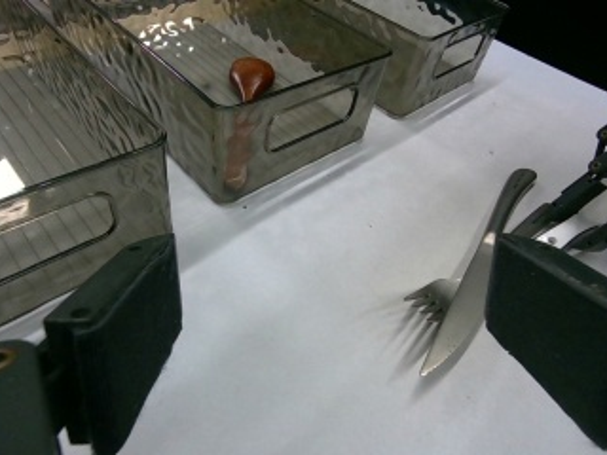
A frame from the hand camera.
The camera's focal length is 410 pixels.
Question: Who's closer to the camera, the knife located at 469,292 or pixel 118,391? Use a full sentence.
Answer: Of the knife located at 469,292 and pixel 118,391, the one in front from the camera's view is pixel 118,391.

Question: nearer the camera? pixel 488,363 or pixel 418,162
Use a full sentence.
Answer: In this photo, of pixel 488,363 and pixel 418,162, the one closer to the camera is pixel 488,363.

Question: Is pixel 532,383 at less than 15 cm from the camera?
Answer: No

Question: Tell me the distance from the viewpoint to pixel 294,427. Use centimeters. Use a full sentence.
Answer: From the look of it, pixel 294,427 is 19.3 cm from the camera.

